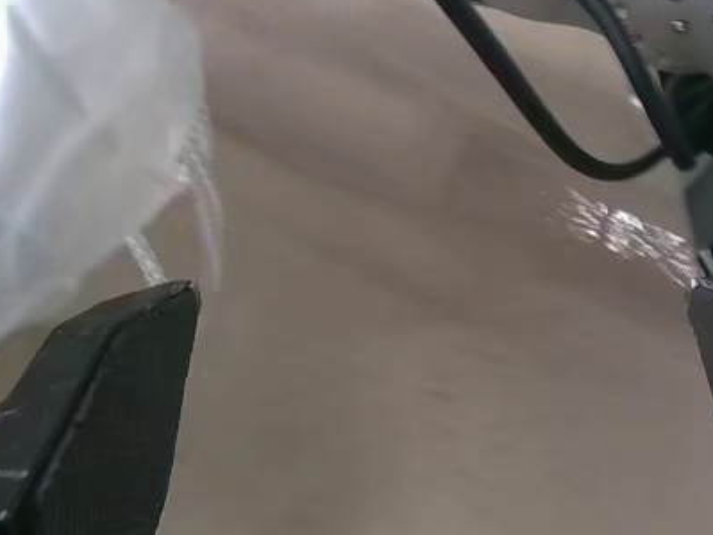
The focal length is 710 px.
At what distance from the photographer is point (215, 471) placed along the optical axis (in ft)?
0.410

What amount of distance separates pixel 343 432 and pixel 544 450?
4.9 cm

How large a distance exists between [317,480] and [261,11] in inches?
6.68

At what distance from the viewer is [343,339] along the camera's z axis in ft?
0.519

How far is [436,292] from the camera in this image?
0.180m

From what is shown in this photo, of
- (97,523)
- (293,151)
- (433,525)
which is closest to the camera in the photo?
(97,523)

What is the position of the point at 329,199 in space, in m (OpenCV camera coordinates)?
(-0.007, -0.018, 0.188)

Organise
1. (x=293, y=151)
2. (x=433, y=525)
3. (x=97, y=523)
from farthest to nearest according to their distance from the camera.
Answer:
1. (x=293, y=151)
2. (x=433, y=525)
3. (x=97, y=523)

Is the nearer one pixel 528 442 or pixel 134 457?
pixel 134 457

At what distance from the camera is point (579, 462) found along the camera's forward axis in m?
0.160

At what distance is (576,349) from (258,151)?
0.100 metres

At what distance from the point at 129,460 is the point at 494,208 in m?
0.159

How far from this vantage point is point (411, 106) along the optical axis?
0.773ft

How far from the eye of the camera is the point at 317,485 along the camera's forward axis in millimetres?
132

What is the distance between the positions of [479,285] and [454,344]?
0.025 m

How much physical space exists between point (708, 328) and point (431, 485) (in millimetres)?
69

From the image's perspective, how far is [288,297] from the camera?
0.523 feet

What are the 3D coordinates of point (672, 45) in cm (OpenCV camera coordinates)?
(9.1, -6.4, 19.9)

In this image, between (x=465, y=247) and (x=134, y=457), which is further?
(x=465, y=247)

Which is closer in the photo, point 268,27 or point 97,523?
point 97,523

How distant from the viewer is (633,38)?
20.0 cm

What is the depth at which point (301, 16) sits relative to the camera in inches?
9.79

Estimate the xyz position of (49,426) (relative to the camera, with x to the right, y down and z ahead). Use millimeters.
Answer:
(-27, 14, 63)
